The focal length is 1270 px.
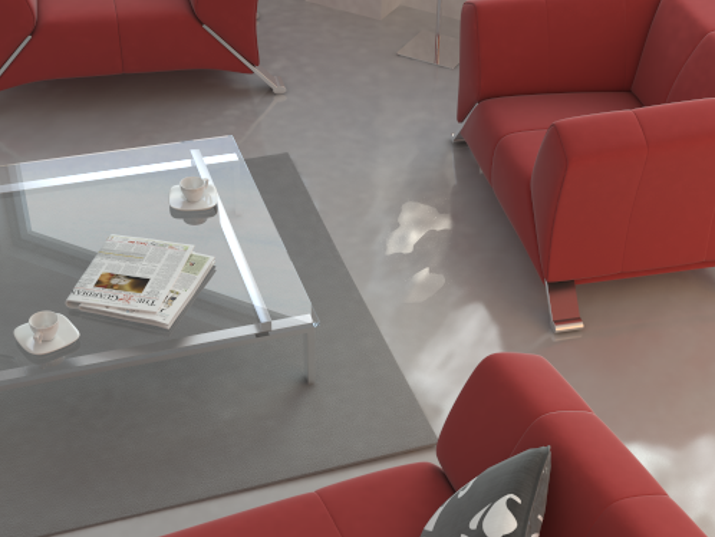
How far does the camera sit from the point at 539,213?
4.06m

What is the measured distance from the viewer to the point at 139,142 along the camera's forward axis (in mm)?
5069

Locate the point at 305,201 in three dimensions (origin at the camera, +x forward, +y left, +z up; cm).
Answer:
(474, 19, 24)

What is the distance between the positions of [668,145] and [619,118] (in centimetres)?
17

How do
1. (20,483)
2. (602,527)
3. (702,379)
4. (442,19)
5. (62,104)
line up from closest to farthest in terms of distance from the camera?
(602,527) → (20,483) → (702,379) → (62,104) → (442,19)

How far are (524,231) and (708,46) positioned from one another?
0.91 m

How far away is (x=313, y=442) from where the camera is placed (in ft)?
12.2

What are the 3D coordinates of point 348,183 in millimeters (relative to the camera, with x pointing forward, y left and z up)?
(4860, 32, 322)

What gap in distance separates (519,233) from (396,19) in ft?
6.76

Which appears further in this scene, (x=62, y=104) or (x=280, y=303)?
(x=62, y=104)

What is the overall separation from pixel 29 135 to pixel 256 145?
2.84ft

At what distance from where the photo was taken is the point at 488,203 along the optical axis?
15.6ft

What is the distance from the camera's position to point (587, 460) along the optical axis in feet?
8.76

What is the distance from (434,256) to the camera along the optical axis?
4.48 metres

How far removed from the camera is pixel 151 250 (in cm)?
393

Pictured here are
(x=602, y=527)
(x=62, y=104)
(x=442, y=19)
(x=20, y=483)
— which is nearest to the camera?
(x=602, y=527)

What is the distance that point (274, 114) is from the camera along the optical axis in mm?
5269

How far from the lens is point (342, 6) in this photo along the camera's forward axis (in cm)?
606

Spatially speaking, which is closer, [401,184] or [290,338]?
[290,338]

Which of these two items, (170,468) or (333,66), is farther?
(333,66)

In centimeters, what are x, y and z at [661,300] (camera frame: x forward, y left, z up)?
(428, -104, -11)

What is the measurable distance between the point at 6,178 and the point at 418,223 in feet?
4.60

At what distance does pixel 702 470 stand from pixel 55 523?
1.81 metres
